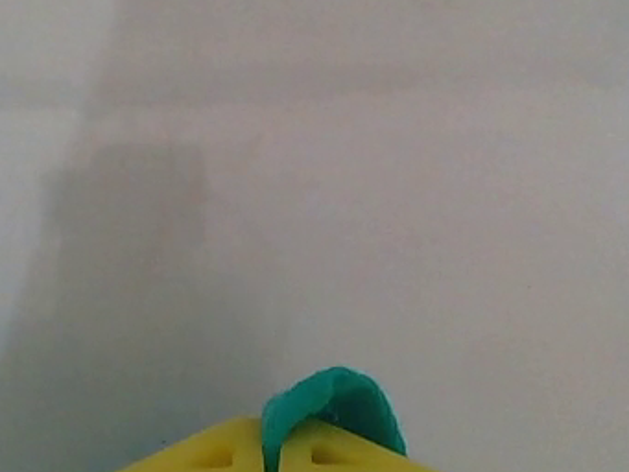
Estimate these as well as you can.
What is the depth value of point [572, 402]? Measure in cm. -> 16.0
I'd like to know which is nearer the camera: point [251, 428] or point [340, 165]. -> point [251, 428]
Tell me the distance between the camera and point [596, 58]. Measure in cm. -> 15.6
